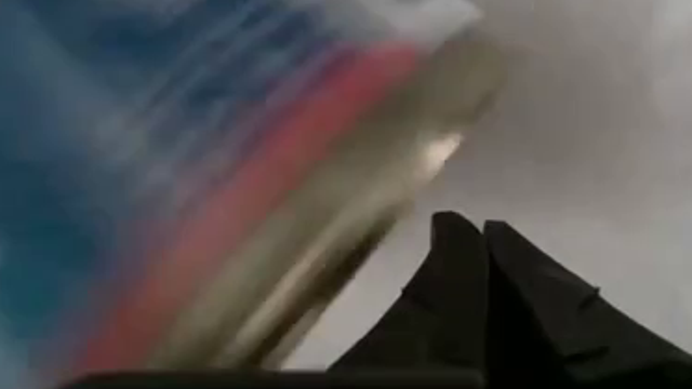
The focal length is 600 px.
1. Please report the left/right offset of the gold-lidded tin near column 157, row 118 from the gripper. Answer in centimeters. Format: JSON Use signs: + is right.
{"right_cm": -5.1}
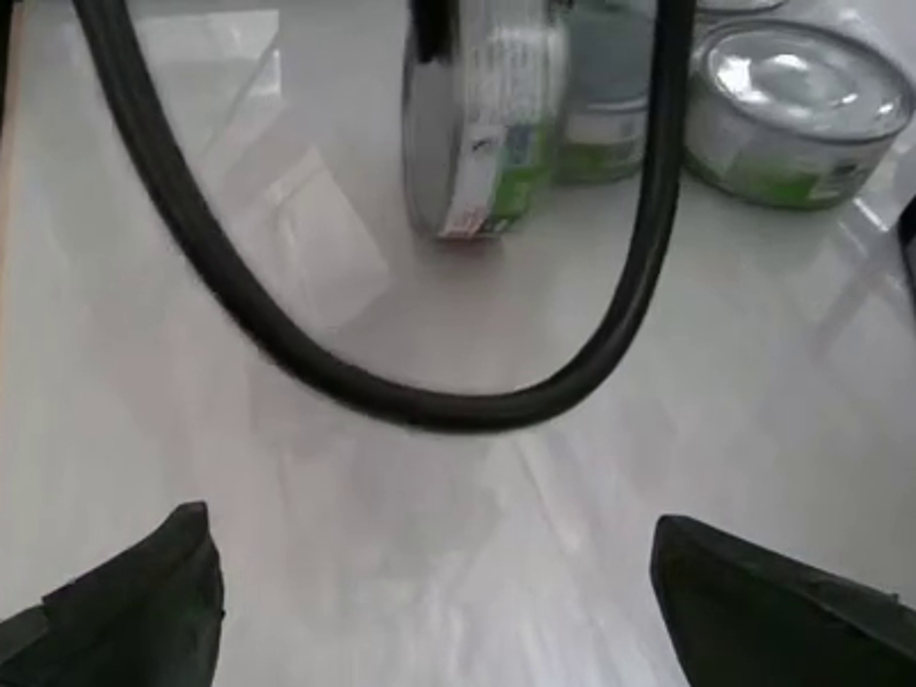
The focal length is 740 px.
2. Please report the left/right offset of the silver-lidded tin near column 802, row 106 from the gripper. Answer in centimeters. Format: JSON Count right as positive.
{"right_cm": 15.3}
